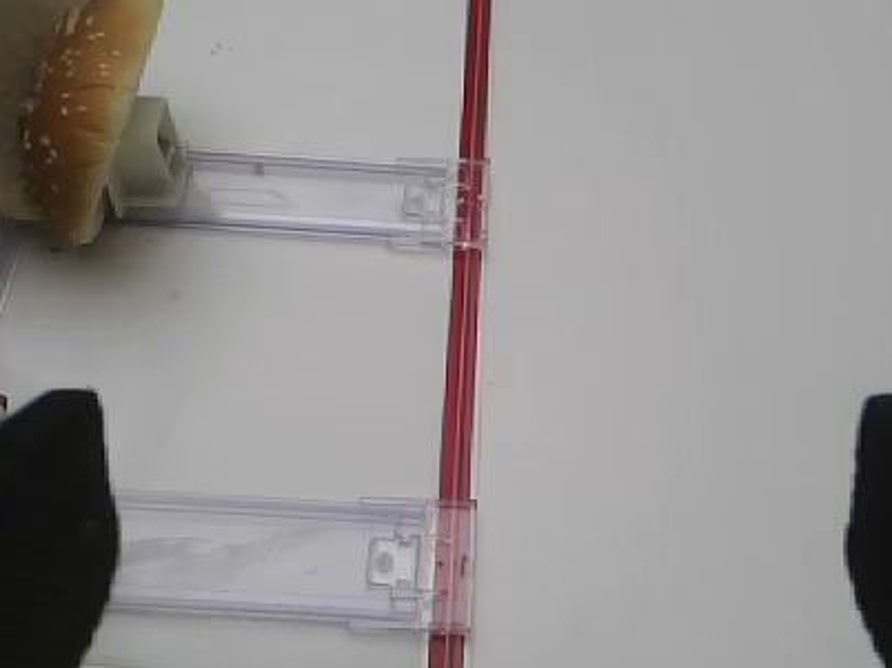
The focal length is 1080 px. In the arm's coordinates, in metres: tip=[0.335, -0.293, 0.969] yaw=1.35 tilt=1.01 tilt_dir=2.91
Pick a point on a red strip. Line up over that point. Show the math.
Red strip: pixel (460, 405)
Going straight down, the gripper lands: below the picture
Gap right in the picture ≈ -0.002 m
Gap up in the picture ≈ 0.108 m
Picture right, in the arm's axes = (cos(yaw), sin(yaw)) = (cos(1.35), sin(1.35)) = (0.219, 0.976)
Picture up, in the arm's axes = (-sin(yaw), cos(yaw)) = (-0.976, 0.219)
Move = gap right * picture right + gap up * picture up = -0.002 * (0.219, 0.976) + 0.108 * (-0.976, 0.219) = (-0.106, 0.022) m
Target = tip + move = (0.335, -0.293) + (-0.106, 0.022) = (0.229, -0.271) m
Distance to move = sqrt((-0.106)^2 + 0.022^2) = 0.108 m
Lined up already (within 0.02 m)? 0.108 >= 0.02, so no
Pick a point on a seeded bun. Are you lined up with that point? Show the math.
Seeded bun: pixel (89, 78)
Going straight down, the gripper lands: below the picture
Gap right in the picture ≈ -0.116 m
Gap up in the picture ≈ 0.174 m
Picture right, in the arm's axes = (cos(yaw), sin(yaw)) = (cos(1.35), sin(1.35)) = (0.219, 0.976)
Picture up, in the arm's axes = (-sin(yaw), cos(yaw)) = (-0.976, 0.219)
Move = gap right * picture right + gap up * picture up = -0.116 * (0.219, 0.976) + 0.174 * (-0.976, 0.219) = (-0.195, -0.075) m
Target = tip + move = (0.335, -0.293) + (-0.195, -0.075) = (0.140, -0.368) m
Distance to move = sqrt((-0.195)^2 + (-0.075)^2) = 0.209 m
Lined up (within 0.02 m)? 0.209 >= 0.02, so no
